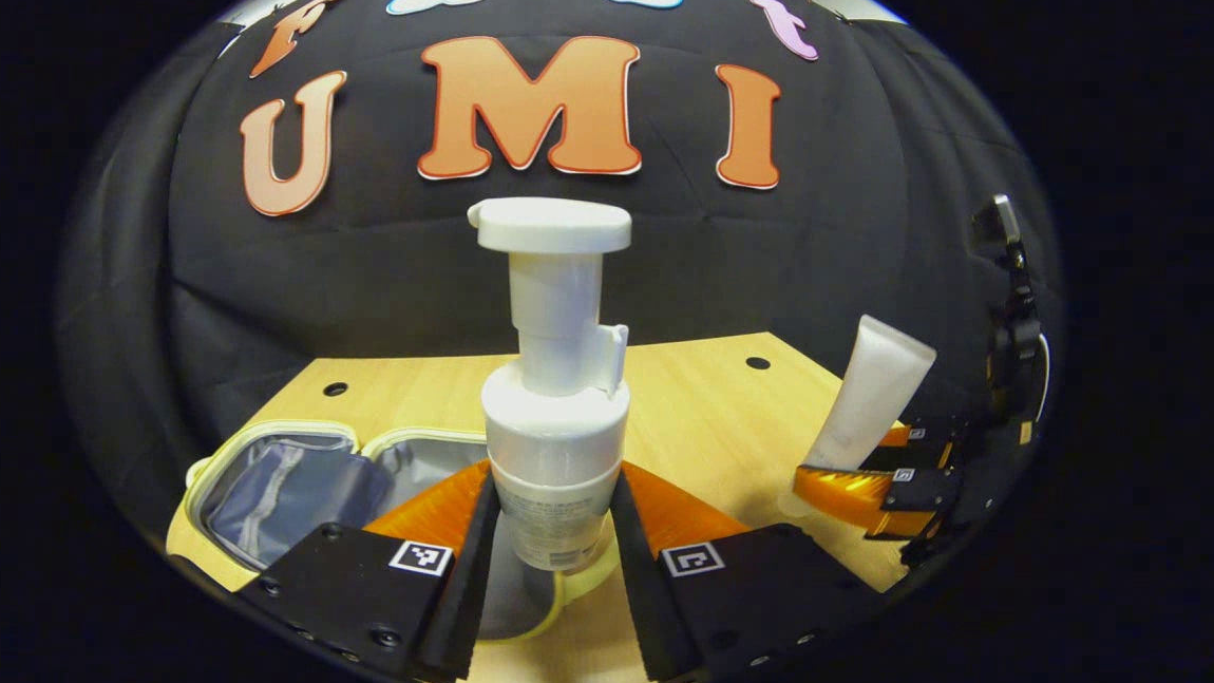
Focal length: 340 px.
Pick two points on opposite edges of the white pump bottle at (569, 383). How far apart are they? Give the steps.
Real size: about 4.3 cm
Endpoints: (485, 383), (625, 383)
Apparent size = 625 - 485 = 140 px
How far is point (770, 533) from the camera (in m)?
0.061
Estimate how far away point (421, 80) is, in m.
0.408
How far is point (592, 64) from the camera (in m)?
0.424
